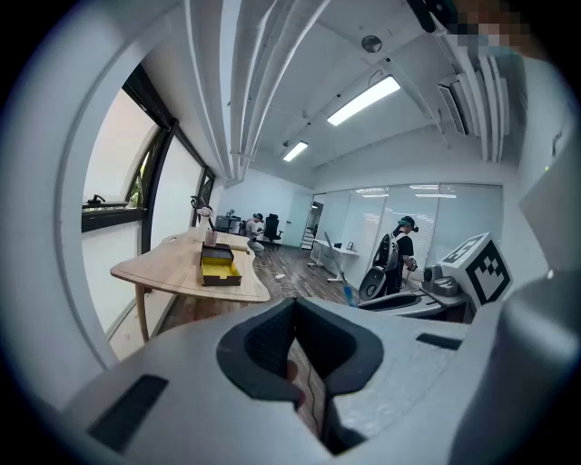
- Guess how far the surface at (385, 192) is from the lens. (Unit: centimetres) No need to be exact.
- Around 270 centimetres.
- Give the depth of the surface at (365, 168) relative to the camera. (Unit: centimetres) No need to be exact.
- Around 319 centimetres.
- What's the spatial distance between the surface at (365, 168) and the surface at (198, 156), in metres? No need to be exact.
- Around 3.76 metres.
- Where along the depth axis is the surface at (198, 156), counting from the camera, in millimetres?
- Around 1839 millimetres.
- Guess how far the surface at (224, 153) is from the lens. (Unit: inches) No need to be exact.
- Around 86 inches.
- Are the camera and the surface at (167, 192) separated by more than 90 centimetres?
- Yes.
